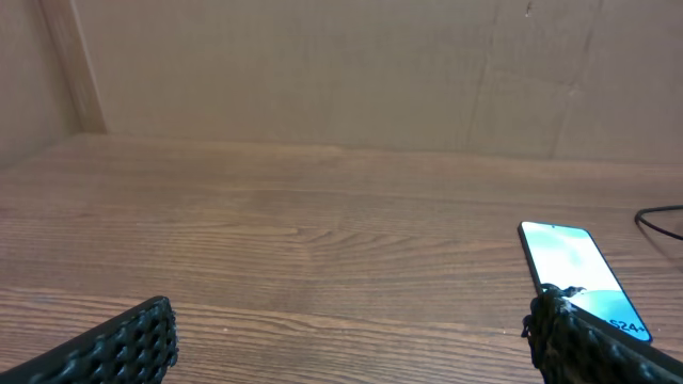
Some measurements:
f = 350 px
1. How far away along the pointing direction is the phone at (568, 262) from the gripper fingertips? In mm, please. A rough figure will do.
216 mm
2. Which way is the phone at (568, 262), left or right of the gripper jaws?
Right
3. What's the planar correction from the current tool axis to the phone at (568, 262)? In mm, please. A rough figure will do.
Right 232 mm, down 148 mm
